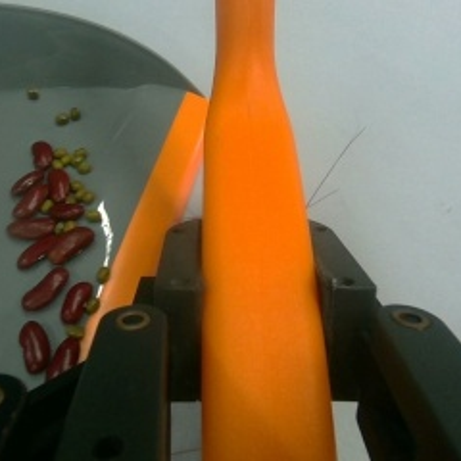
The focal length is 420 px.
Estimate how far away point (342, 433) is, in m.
0.118
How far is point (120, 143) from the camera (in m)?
0.182
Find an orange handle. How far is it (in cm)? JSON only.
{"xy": [264, 373], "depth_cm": 7.1}
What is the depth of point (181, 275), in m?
0.080
